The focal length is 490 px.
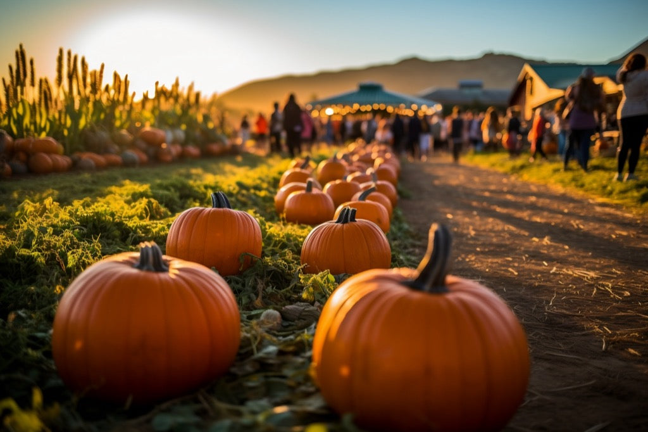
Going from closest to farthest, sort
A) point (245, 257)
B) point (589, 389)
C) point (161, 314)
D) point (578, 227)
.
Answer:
1. point (161, 314)
2. point (589, 389)
3. point (245, 257)
4. point (578, 227)

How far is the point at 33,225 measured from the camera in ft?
14.0

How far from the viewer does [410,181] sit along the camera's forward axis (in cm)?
1330

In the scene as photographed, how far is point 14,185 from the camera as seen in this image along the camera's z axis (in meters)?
7.07

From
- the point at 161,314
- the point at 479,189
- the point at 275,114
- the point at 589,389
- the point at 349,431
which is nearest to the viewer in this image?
the point at 349,431

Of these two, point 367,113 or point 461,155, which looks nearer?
point 461,155

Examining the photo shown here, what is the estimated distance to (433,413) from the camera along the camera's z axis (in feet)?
5.92

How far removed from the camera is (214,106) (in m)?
20.0

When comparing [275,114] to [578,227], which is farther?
[275,114]

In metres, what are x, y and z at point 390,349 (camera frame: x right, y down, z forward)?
(0.25, 0.50, 1.83)

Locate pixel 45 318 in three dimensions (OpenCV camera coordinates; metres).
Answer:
(-1.63, 0.60, 2.86)

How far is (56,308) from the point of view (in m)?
2.90

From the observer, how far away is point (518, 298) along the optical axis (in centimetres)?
402

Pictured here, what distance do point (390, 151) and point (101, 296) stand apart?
49.4 ft

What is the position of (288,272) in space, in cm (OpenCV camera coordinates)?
(-27, 44, 377)

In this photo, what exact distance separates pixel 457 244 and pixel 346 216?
2411 mm

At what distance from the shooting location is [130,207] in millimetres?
5344

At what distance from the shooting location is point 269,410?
1.84 meters

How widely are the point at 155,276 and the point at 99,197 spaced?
4466 mm

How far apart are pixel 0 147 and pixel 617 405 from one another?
9053 mm

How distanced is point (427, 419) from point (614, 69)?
35448mm

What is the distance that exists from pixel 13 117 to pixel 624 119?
1106 centimetres

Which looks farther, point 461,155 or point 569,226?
point 461,155
